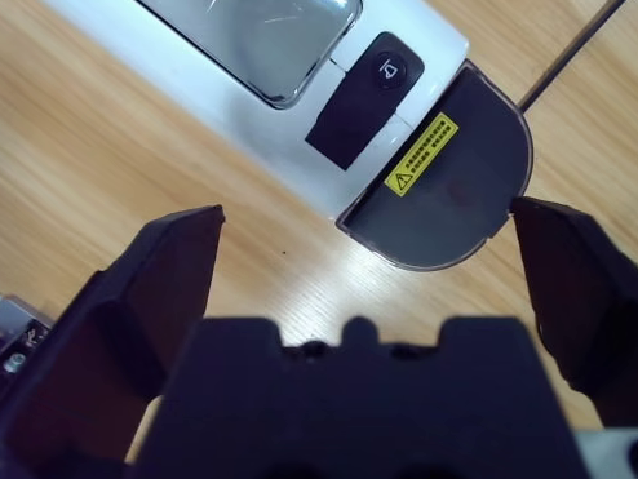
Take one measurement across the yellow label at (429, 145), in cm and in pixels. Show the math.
Real size ≈ 4.6 cm
Opposite edges: (392, 191), (450, 120)
Size in pixels = √((450 - 392)² + (191 - 120)²) = 92 px
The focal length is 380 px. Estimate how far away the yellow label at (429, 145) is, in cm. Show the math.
Depth = focal length · real size / size in pixels = 380 · 4.6 / 92 = 19.0 cm
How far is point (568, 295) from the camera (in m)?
0.089
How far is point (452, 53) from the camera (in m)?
0.147
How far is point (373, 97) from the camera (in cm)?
13.7
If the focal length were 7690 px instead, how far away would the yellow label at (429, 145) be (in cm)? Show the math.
Depth = focal length · real size / size in pixels = 7690 · 4.6 / 92 = 384.5 cm
